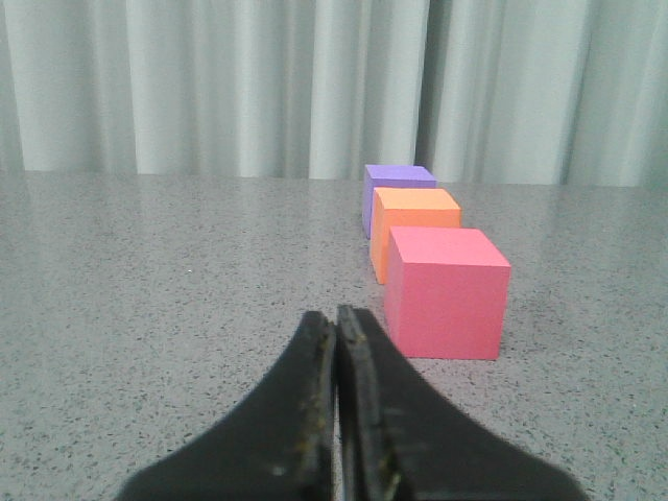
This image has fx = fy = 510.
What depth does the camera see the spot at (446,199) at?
~401 mm.

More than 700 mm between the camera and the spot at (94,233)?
No.

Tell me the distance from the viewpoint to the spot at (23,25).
~617 mm.

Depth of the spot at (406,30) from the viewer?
~656 mm.

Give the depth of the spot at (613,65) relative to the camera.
~712 mm.

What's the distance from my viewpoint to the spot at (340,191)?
~648 mm.

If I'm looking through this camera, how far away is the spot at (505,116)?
~724 mm.

